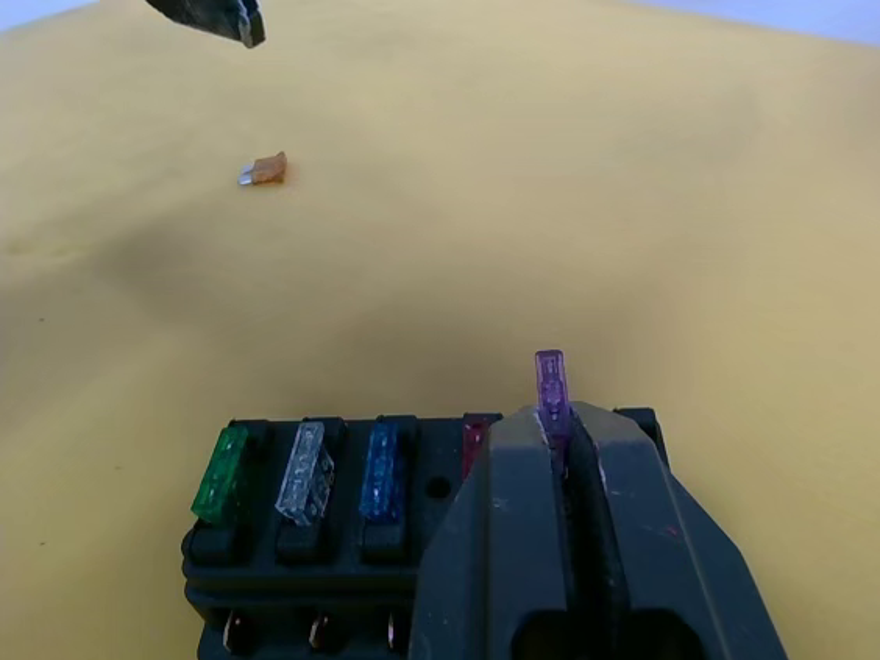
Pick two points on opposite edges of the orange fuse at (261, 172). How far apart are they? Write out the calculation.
Actual size ≈ 2.2 cm
Edge pixels: (237, 180), (288, 165)
Size in pixels = √((288 - 237)² + (180 - 165)²) = 53 px
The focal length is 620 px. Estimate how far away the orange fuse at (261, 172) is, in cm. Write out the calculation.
Depth = focal length · actual size / size in pixels = 620 · 2.2 / 53 = 25.7 cm
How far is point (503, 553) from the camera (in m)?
0.06
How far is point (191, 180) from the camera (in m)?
0.26
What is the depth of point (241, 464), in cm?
12.8
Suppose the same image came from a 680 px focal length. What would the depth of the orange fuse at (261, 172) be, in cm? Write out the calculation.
Depth = focal length · actual size / size in pixels = 680 · 2.2 / 53 = 28.2 cm
